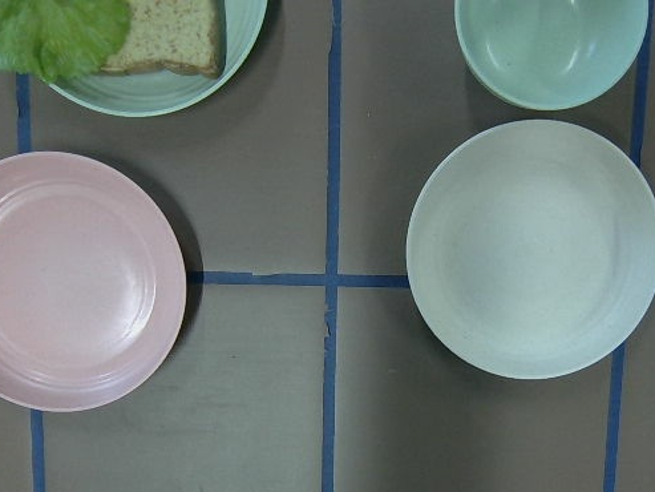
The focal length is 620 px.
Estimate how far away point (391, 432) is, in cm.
52.0
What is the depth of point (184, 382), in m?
0.512
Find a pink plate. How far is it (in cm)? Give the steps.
Pixel: (64, 278)
Edge pixels: (63, 153), (63, 410)
Span in the image = 410 − 153 = 257 px
True span ≈ 20.0 cm
Distance from the camera = focal length × true span ÷ span in the image = 620 × 20.0 ÷ 257 = 48.2 cm
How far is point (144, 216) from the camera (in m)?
0.483
